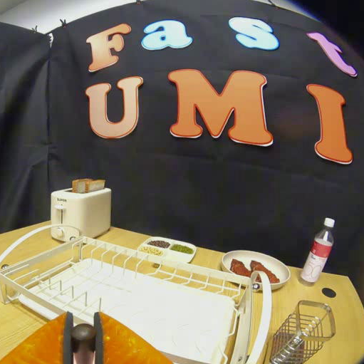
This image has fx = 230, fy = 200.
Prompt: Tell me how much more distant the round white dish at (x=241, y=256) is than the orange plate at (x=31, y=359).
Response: About 58.6 centimeters.

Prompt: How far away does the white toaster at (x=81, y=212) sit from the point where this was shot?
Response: About 56.5 centimeters.

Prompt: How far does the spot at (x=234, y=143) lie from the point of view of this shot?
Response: About 74.9 centimeters.

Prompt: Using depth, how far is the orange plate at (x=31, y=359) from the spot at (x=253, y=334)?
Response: About 37.5 centimeters.

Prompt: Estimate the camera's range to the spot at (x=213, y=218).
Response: About 77.4 centimeters.

